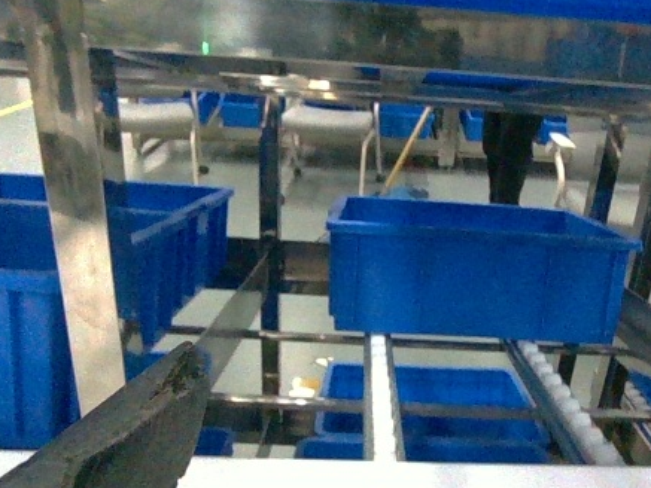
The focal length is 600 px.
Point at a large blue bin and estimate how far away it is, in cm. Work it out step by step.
Position in the image: (417, 265)
Edges: (330, 263), (623, 278)
Size in the image = sqrt((623 - 330)^2 + (278 - 263)^2) = 293 px
Physical size: about 44.1 cm
Distance = focal length * physical size / size in the image = 600 * 44.1 / 293 = 90.3 cm
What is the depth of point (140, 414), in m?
0.08
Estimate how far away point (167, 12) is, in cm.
34.4
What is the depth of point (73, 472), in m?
0.07
